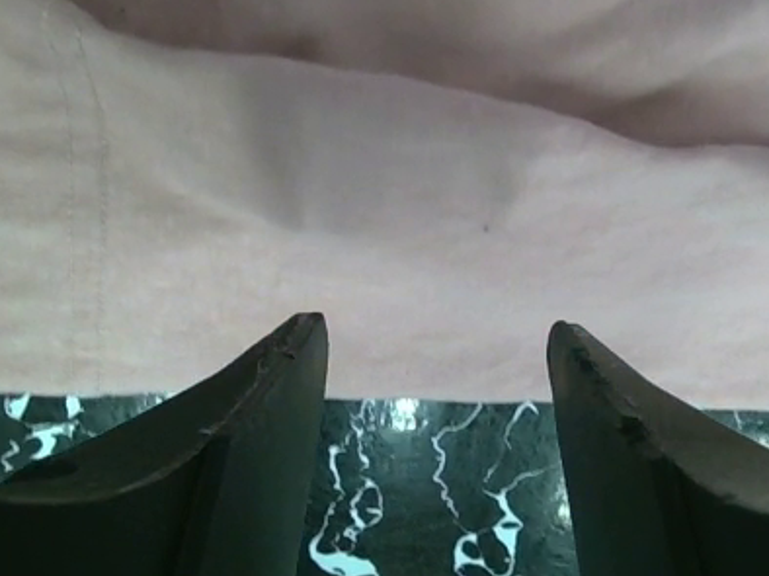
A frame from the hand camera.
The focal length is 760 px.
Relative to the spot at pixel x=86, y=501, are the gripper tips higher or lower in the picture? Higher.
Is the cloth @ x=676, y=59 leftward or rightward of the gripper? Right.
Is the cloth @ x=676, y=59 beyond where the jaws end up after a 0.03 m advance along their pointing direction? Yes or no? Yes.
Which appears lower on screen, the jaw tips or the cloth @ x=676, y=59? The jaw tips.
